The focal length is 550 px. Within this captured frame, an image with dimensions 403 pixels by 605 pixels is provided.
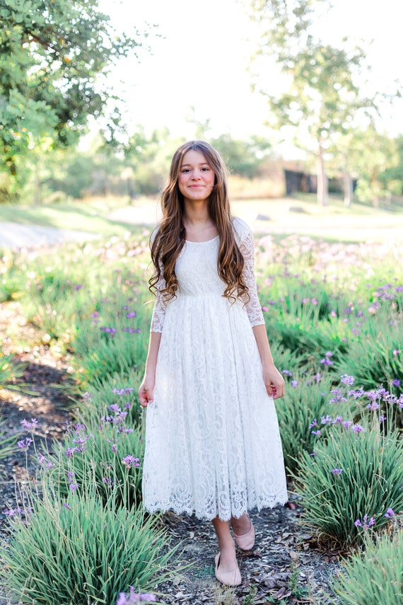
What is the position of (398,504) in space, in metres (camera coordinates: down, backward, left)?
(0.98, -2.64, -0.95)

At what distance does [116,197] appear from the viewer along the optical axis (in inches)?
1439

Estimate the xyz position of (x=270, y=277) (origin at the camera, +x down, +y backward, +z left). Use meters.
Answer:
(-0.30, -6.39, -0.81)

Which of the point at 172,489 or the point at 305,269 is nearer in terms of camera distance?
the point at 172,489

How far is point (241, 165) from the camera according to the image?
36625 mm

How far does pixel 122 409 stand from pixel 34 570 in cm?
154

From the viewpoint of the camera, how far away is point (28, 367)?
17.9 ft

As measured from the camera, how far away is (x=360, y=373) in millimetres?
3867

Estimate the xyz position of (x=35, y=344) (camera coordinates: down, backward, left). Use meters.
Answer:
(0.47, -6.11, 1.85)

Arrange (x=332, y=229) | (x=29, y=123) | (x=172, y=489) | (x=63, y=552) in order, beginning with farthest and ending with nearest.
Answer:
(x=332, y=229) > (x=29, y=123) > (x=172, y=489) > (x=63, y=552)

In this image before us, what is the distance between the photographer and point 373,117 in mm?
26719

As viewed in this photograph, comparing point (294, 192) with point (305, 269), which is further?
point (294, 192)

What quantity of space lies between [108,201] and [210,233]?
111ft

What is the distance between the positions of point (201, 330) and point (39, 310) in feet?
14.1

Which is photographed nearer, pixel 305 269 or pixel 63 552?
pixel 63 552

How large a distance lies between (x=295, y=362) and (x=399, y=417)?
95 cm

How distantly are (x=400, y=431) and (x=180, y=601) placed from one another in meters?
1.91

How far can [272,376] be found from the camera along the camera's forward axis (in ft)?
8.42

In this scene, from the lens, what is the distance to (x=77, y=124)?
4.59m

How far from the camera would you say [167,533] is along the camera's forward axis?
3.01 m

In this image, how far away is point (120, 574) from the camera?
2.08m

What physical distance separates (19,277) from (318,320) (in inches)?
187

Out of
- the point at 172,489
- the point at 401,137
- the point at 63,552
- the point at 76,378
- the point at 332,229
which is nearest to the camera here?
the point at 63,552
